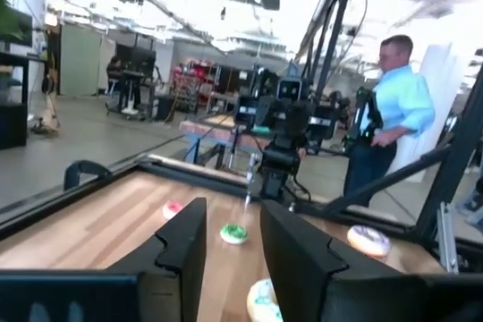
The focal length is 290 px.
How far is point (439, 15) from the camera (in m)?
3.407
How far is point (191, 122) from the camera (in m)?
1.867
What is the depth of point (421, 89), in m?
1.837
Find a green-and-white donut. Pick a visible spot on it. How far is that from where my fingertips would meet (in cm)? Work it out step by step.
Where the fingertips would meet: pixel (240, 214), depth ≈ 11.0 cm
Green-and-white donut: pixel (233, 233), depth ≈ 53.6 cm
Forward = object depth − fingertip depth = 53.6 − 11.0 = 42.6 cm
Right of the fingertips ≈ 2.8 cm
Down from the fingertips ≈ 10.9 cm
Distance = √(forward² + right² + down²) = √(42.6² + 2.8² + 10.9²) = 44.1 cm
